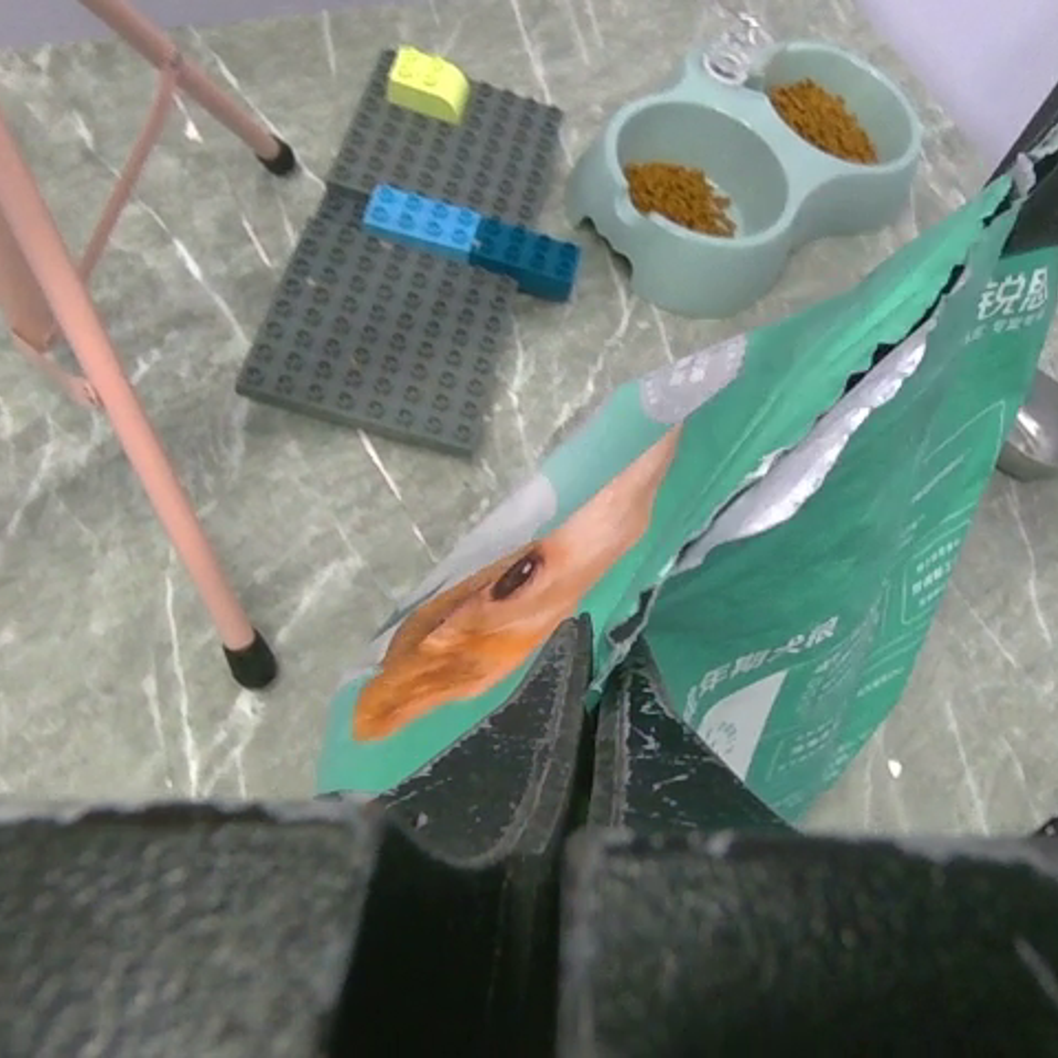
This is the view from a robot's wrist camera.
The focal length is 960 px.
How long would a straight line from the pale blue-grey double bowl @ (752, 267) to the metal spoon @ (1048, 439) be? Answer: about 24.3 cm
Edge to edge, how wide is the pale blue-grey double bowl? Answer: about 15.6 cm
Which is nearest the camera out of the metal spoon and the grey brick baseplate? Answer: the grey brick baseplate
